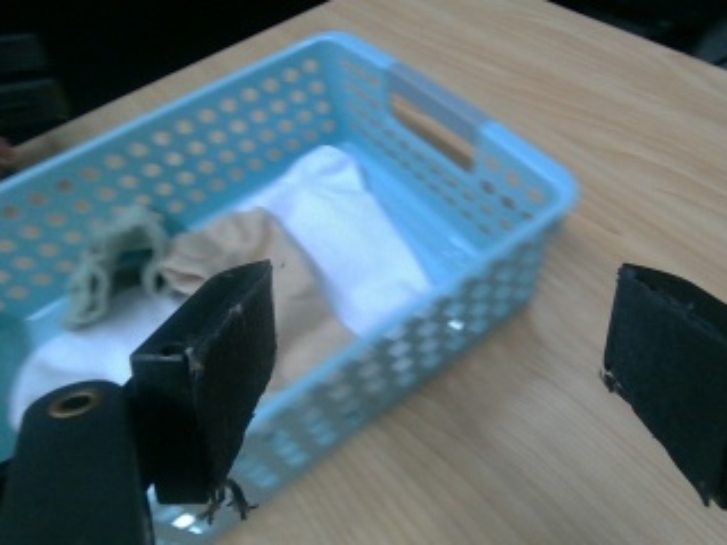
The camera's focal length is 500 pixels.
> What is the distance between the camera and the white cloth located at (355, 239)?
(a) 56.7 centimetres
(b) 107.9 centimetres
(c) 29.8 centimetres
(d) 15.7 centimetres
c
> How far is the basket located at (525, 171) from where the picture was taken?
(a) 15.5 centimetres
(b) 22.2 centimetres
b
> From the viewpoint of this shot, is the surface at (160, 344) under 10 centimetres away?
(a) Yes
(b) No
a
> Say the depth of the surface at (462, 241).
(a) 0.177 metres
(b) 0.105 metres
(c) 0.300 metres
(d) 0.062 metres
c
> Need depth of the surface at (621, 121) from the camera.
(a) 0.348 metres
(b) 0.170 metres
a
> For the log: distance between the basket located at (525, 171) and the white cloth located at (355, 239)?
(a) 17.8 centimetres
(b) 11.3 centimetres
b
